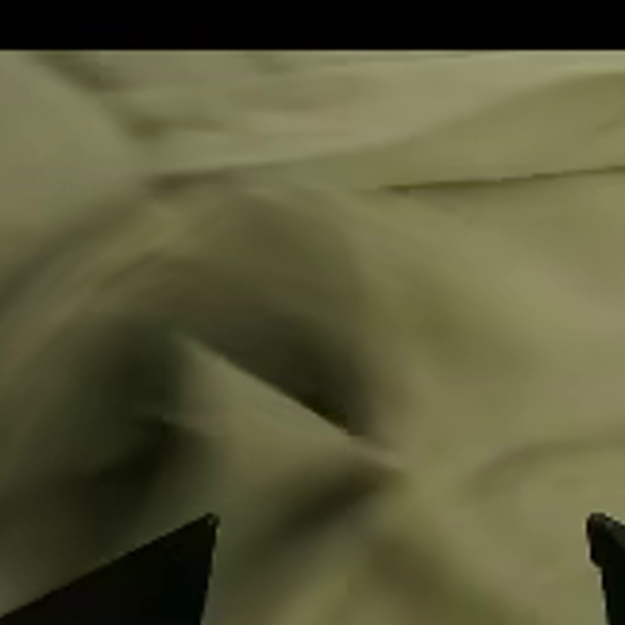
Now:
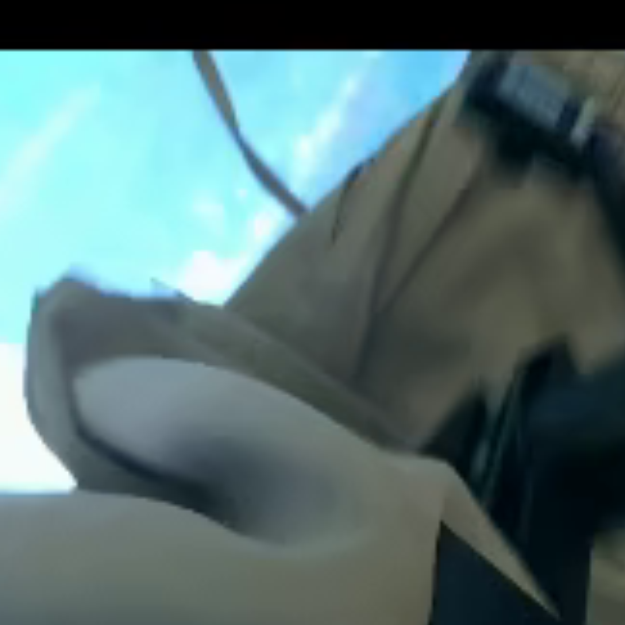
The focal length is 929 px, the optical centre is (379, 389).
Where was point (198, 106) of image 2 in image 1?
out of view
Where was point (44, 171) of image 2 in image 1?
out of view
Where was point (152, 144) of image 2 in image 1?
out of view
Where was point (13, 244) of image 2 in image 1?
out of view
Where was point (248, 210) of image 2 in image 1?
out of view
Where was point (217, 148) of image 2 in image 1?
out of view
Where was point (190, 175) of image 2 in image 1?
out of view
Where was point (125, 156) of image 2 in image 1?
out of view
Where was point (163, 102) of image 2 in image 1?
out of view
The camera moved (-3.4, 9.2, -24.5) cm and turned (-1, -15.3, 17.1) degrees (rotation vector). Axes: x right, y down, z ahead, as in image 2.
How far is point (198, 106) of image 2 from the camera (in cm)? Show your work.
Match in image 1: out of view, so can't triangulate
Depth ≈ 48.6 cm
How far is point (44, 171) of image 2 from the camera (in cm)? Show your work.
Match in image 1: out of view, so can't triangulate
Depth ≈ 45.8 cm
